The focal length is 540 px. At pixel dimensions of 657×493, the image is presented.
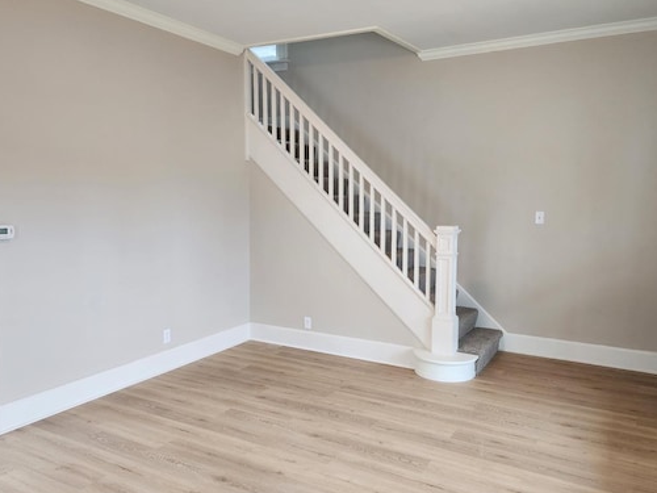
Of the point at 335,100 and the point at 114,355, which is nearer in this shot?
the point at 114,355

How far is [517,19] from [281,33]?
6.17 ft

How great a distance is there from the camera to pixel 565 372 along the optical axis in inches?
179

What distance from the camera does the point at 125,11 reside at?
388 cm

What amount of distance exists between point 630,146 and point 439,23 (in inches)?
73.9

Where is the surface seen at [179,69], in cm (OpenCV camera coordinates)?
(-124, -147, 444)

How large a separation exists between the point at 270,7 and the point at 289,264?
230 cm

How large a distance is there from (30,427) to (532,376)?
3729 mm

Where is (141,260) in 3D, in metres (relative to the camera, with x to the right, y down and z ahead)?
(-1.48, 0.11, 4.19)

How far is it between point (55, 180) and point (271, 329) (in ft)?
8.42

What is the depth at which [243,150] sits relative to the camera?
5.26 meters

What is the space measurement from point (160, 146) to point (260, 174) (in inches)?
46.7

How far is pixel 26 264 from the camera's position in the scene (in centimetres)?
336

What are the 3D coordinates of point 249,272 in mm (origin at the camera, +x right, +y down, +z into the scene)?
(-806, 266, 5403)

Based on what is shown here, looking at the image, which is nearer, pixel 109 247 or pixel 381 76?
pixel 109 247

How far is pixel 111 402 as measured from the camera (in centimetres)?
380

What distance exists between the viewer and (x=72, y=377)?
370 centimetres

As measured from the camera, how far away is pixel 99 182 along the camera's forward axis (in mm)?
3804

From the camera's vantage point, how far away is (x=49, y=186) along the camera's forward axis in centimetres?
346

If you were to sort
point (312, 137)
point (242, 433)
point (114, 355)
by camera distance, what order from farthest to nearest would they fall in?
point (312, 137), point (114, 355), point (242, 433)

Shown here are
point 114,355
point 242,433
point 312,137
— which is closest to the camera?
point 242,433

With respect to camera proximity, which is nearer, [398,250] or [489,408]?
[489,408]

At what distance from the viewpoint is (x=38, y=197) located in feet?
11.2
